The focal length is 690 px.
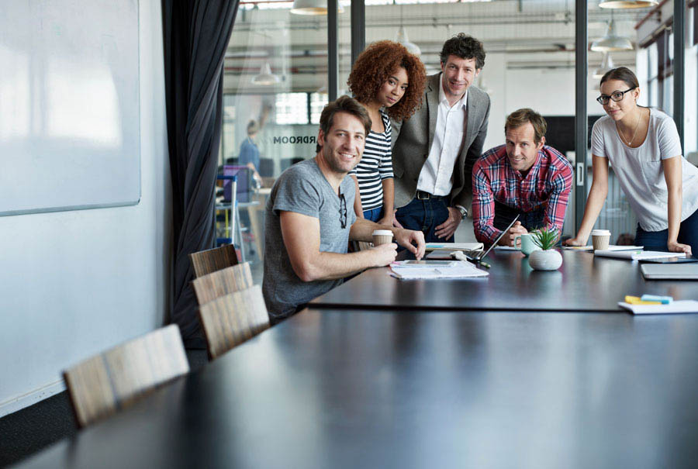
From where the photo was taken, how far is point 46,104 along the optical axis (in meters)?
3.24

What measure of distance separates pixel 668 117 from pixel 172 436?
9.32ft

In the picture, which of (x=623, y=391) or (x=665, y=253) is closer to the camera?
(x=623, y=391)

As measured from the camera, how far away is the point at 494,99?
14.1 meters

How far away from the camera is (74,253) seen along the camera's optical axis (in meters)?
3.56

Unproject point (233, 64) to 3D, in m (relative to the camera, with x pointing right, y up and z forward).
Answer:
(-0.83, 1.22, 4.98)

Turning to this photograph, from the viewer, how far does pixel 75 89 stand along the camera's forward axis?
347cm

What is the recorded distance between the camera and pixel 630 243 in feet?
15.8

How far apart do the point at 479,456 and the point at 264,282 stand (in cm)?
171

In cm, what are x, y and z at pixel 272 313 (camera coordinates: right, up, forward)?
(-26, -27, 237)

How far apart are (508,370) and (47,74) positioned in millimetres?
2838

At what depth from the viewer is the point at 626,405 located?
0.99 meters

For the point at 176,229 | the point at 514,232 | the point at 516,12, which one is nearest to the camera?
the point at 514,232

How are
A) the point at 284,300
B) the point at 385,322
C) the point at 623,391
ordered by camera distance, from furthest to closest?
the point at 284,300 > the point at 385,322 > the point at 623,391

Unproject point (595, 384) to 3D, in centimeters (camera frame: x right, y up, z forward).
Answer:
(39, -24, 109)

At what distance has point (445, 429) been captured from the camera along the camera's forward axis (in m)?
0.90

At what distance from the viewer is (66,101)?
3.39 m

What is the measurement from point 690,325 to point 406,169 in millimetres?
2307

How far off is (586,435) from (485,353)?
404 mm

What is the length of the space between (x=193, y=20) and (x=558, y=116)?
255cm

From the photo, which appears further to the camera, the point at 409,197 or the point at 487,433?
the point at 409,197

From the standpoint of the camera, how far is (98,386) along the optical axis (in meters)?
0.94

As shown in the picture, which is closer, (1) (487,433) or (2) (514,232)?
(1) (487,433)
